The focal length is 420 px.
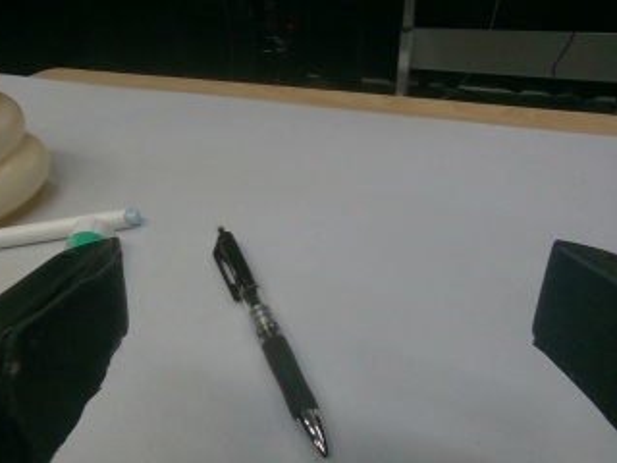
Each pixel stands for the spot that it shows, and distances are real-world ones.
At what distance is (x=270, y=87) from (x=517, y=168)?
32.6 centimetres

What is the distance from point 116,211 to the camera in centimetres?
27.1

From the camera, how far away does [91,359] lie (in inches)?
2.86

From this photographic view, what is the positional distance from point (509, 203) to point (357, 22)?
5.110 ft

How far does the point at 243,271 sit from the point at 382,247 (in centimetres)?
8.2

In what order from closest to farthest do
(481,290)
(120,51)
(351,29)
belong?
(481,290), (120,51), (351,29)

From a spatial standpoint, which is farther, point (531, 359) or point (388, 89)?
point (388, 89)

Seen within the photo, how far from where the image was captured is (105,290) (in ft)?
0.248

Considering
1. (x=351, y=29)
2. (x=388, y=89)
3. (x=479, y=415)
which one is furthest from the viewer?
(x=388, y=89)

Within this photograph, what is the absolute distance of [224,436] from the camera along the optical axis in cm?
16.3

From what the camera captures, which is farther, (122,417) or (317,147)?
(317,147)

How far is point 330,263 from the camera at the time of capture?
0.239 metres

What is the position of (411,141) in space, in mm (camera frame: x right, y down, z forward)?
(85, -74, 350)

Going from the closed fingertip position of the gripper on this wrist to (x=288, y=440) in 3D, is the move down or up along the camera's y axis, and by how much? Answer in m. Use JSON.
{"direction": "down", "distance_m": 0.075}

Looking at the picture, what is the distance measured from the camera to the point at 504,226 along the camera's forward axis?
25.8 cm

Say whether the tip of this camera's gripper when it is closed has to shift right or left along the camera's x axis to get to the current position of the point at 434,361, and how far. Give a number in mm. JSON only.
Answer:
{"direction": "right", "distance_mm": 52}

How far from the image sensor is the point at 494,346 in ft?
0.632

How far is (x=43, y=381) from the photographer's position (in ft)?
0.197

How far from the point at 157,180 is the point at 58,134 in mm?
163

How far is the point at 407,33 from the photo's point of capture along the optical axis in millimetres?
1566

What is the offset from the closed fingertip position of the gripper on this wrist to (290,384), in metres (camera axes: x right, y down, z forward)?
(-0.011, 0.056, 0.058)

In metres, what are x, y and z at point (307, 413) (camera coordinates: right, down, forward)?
(-0.001, 0.070, 0.161)

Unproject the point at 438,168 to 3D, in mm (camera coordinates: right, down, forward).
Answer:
(96, -46, 315)

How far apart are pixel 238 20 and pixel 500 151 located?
55.39 inches

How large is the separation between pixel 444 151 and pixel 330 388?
0.226 meters

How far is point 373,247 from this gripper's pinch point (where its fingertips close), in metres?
0.140

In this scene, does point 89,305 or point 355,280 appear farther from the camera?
point 355,280
